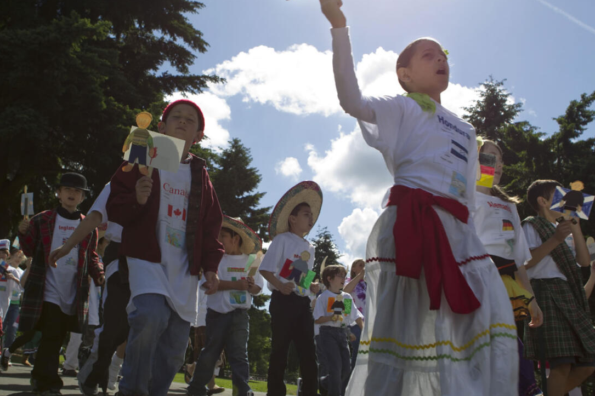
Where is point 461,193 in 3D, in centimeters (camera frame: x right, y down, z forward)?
(80, -2, 293)

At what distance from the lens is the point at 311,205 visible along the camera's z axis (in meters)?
7.14

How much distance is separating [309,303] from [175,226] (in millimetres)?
2866

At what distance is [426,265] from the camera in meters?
2.63

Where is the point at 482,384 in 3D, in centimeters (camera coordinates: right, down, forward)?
(75, 75, 243)

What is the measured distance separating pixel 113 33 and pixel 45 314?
57.4ft

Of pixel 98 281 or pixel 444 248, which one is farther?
pixel 98 281

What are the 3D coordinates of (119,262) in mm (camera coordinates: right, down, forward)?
(-1138, 409, 3804)

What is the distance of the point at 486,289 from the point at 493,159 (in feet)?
5.05

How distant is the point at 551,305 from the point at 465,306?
2855mm

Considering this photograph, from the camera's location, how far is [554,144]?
82.5ft

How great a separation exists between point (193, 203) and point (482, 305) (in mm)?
2003

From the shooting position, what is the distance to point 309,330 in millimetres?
6167

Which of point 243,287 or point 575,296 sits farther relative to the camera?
point 243,287

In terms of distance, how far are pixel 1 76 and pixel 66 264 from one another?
40.0 ft

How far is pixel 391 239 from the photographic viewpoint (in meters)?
2.79

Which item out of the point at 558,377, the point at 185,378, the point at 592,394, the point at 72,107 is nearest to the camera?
the point at 558,377

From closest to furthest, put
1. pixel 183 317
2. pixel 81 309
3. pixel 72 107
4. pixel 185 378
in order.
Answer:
pixel 183 317
pixel 81 309
pixel 185 378
pixel 72 107

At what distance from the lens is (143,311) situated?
11.2 feet

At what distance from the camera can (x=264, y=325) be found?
63.9m

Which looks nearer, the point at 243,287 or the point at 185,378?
the point at 243,287

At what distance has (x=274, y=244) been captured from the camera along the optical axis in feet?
21.5

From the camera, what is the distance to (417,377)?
2548 millimetres
